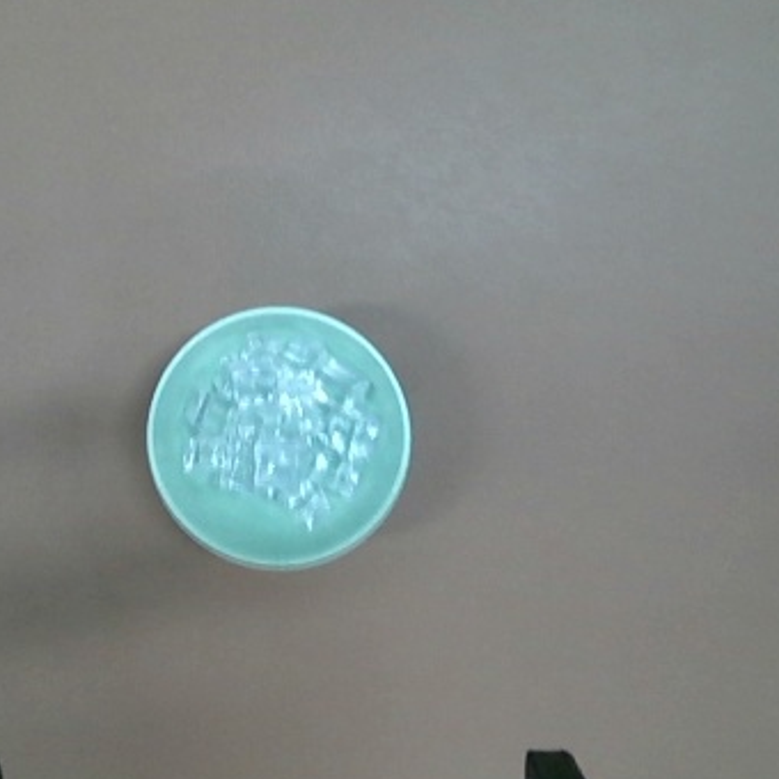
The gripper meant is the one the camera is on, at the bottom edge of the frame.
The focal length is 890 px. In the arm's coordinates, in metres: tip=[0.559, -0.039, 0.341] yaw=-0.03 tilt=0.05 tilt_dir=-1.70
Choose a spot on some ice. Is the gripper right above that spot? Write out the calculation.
Ice: at (285, 422)
Where the gripper would land: (300, 458)
Error right in the picture ≈ -0.008 m
Error up in the picture ≈ 0.019 m
Picture right, in the arm's axes = (cos(yaw), sin(yaw)) = (cos(-0.03), sin(-0.03)) = (1.000, -0.030)
Picture up, in the arm's axes = (-sin(yaw), cos(yaw)) = (0.030, 1.000)
Move = error right × picture right + error up × picture up = -0.008 × (1.000, -0.030) + 0.019 × (0.030, 1.000) = (-0.007, 0.019) m
New position = tip + move = (0.559, -0.039) + (-0.007, 0.019) = (0.552, -0.020) m
Length of the move = √((-0.007)² + 0.019²) = 0.02025 m
Lined up (within 0.02 m)? 0.02025 ≥ 0.02, so no
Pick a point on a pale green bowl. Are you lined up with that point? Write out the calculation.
Pale green bowl: at (250, 530)
Where the gripper would land: (300, 458)
Error right in the picture ≈ -0.028 m
Error up in the picture ≈ -0.039 m
Picture right, in the arm's axes = (cos(yaw), sin(yaw)) = (cos(-0.03), sin(-0.03)) = (1.000, -0.030)
Picture up, in the arm's axes = (-sin(yaw), cos(yaw)) = (0.030, 1.000)
Move = error right × picture right + error up × picture up = -0.028 × (1.000, -0.030) + (-0.039) × (0.030, 1.000) = (-0.029, -0.038) m
New position = tip + move = (0.559, -0.039) + (-0.029, -0.038) = (0.530, -0.077) m
Length of the move = √((-0.029)² + (-0.038)²) = 0.048 m
Lined up (within 0.02 m)? 0.048 ≥ 0.02, so no
